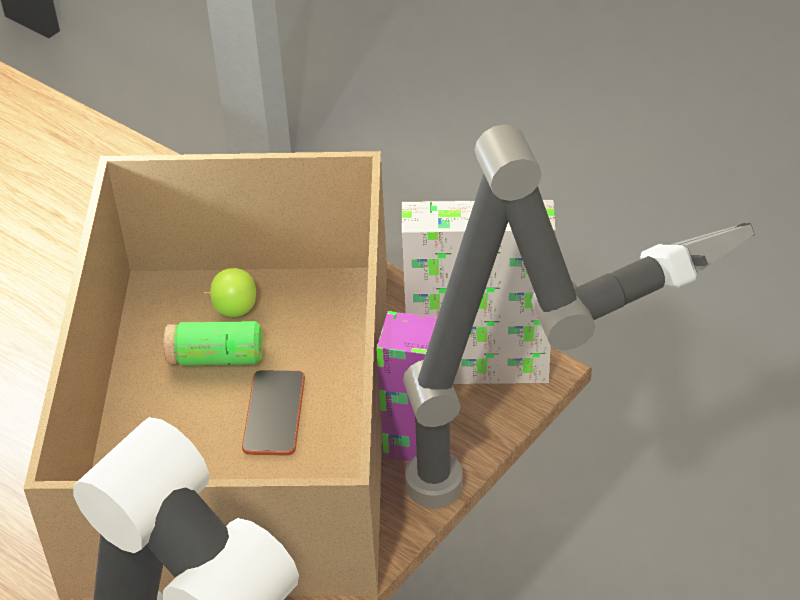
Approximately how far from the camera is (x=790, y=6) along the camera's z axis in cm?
389.6

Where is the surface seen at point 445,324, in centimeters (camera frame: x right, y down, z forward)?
(5.3, 2.9, 185.2)

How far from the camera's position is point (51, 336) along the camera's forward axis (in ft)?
7.56

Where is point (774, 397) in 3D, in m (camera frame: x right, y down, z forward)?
(0.711, 0.185, 2.992)

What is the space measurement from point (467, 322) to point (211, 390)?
1.682 ft

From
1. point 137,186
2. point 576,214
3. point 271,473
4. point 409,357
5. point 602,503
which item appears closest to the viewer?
point 409,357

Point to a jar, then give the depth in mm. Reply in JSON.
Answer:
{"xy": [213, 343], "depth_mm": 2205}

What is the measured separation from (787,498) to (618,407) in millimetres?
359

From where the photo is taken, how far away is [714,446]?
2912 millimetres

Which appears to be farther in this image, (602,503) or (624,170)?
(624,170)

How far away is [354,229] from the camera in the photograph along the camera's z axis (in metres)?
2.33

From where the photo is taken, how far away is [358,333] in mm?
2282

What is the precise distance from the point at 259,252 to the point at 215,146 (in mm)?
1273

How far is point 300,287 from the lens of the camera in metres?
2.35

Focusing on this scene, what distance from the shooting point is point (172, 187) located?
7.455 ft

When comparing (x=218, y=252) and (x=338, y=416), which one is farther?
(x=218, y=252)

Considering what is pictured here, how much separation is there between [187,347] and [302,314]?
19.3 cm

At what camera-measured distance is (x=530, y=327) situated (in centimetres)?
212.6
